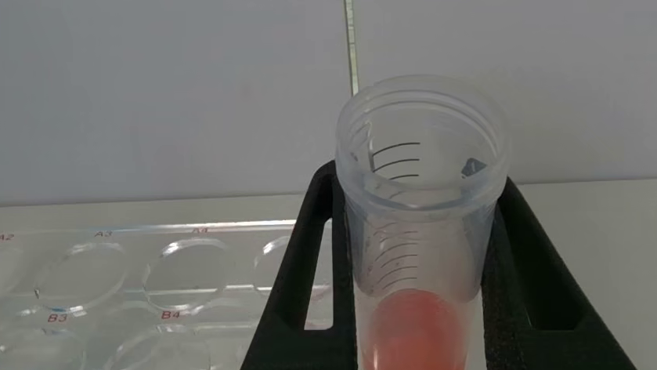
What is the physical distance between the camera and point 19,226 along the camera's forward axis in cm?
32.3

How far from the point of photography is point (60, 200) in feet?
1.110

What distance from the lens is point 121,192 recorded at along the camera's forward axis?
1.078ft

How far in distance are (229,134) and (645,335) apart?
24.3cm

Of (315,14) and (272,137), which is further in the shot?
(272,137)

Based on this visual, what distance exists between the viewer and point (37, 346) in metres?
0.254

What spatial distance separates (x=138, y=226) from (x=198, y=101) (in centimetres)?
8.6

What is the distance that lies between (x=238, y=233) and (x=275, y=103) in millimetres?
78

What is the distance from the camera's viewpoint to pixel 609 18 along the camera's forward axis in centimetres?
23.9

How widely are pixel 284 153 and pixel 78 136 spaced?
0.392 feet

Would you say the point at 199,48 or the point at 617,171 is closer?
the point at 199,48

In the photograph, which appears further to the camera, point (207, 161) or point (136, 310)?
point (207, 161)

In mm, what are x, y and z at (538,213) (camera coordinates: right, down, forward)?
(129, 17, 301)

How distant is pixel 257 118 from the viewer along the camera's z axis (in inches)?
11.36

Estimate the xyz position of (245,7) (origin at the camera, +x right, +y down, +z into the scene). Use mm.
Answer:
(-39, -85, 247)

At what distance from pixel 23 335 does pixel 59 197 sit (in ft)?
0.344

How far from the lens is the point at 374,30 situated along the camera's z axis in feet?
0.822

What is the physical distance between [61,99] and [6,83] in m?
0.028

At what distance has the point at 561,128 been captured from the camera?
28.6cm

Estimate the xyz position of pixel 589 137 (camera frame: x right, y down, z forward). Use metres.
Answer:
(0.157, -0.028, 0.290)

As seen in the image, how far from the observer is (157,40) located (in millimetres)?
262
